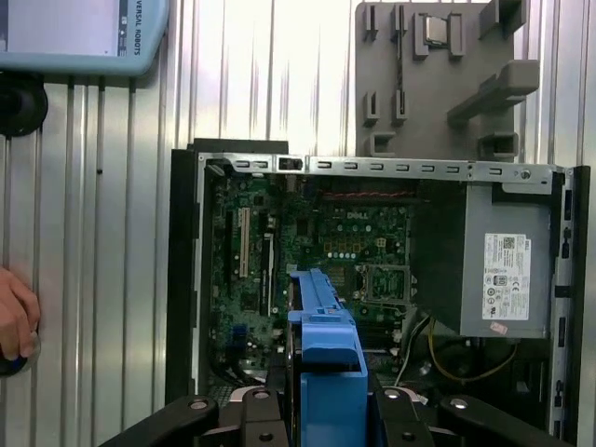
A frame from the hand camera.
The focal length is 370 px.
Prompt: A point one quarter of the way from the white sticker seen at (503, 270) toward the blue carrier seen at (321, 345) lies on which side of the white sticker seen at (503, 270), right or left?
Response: left

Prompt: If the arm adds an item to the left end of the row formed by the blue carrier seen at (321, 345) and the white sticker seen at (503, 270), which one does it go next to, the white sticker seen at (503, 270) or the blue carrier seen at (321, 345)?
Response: the blue carrier

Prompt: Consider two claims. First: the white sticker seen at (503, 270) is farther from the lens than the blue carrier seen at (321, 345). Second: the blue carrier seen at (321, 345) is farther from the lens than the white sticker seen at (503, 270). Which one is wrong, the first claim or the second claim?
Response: the second claim

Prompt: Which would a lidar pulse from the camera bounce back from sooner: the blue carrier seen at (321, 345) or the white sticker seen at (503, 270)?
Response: the blue carrier

